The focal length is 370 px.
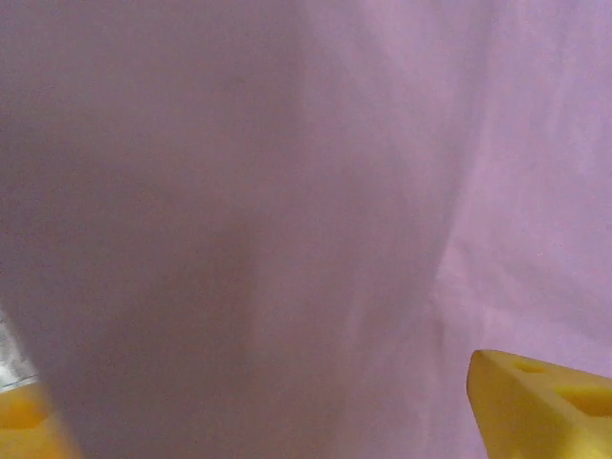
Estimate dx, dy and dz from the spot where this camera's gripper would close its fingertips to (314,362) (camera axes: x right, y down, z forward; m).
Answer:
(0.001, 0.018, 0.056)

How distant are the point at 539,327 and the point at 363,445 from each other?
0.103 metres

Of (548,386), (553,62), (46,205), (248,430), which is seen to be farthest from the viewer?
(553,62)

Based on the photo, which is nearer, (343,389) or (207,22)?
(207,22)

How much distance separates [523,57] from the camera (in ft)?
0.544

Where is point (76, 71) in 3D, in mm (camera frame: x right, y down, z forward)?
(-74, -50, 118)

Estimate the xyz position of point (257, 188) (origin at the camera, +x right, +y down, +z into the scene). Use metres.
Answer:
(-0.019, -0.015, 0.138)

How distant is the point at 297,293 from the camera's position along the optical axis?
145mm

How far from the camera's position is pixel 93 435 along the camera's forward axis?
68 millimetres

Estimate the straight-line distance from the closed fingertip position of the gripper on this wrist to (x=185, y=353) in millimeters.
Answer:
61

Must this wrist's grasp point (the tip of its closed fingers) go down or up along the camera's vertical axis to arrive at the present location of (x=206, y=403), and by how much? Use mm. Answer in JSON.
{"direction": "down", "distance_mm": 29}

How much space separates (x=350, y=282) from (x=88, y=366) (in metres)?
0.099

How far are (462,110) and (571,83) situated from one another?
0.063 metres

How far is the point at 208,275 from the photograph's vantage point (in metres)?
0.133

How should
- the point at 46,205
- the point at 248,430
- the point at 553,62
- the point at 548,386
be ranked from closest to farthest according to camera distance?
1. the point at 548,386
2. the point at 46,205
3. the point at 248,430
4. the point at 553,62

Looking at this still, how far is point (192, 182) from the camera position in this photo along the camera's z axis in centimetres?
13.1

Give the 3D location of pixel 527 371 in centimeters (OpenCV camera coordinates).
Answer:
(4.6, 3.0, 7.7)

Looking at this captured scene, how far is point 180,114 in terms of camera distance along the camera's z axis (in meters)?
0.128

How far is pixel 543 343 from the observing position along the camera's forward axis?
7.25 inches

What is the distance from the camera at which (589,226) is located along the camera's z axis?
18.6 centimetres

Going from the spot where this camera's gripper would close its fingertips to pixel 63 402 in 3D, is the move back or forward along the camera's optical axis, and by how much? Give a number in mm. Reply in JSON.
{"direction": "back", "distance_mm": 22}

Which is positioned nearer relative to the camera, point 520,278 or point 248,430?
point 248,430

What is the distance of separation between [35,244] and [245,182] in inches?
2.76

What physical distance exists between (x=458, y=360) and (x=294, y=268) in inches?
3.59

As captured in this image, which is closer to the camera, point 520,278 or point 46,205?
point 46,205

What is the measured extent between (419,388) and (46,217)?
16.0 cm

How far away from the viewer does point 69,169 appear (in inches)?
4.71
